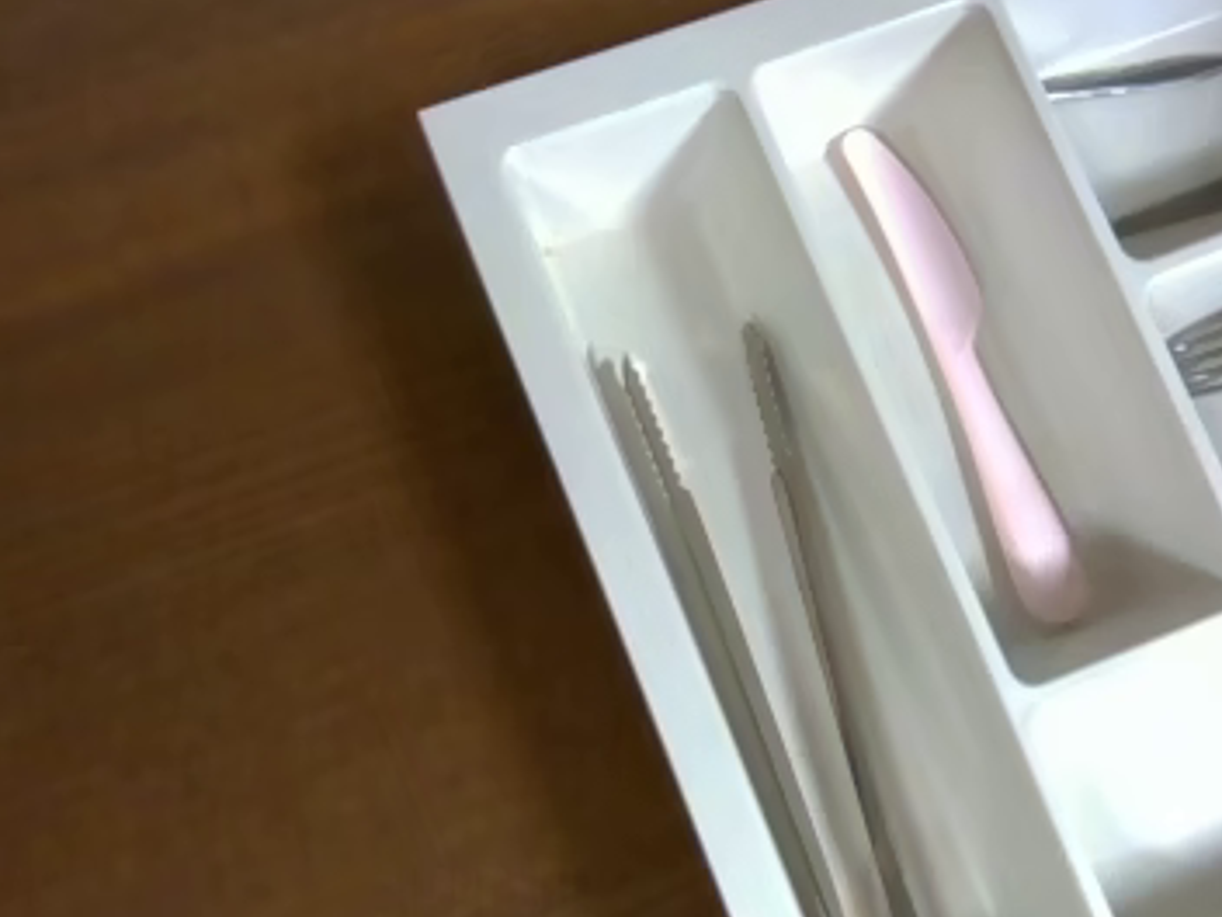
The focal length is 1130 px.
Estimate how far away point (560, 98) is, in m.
0.33
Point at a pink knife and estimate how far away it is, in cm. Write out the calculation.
Location: (932, 272)
Opposite edges: (873, 133), (1070, 619)
Apparent size = √((1070 - 873)² + (619 - 133)²) = 524 px
True size ≈ 17.2 cm
Distance = focal length × true size / apparent size = 1130 × 17.2 / 524 = 37.1 cm
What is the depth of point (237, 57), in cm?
38.2
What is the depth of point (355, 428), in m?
0.36
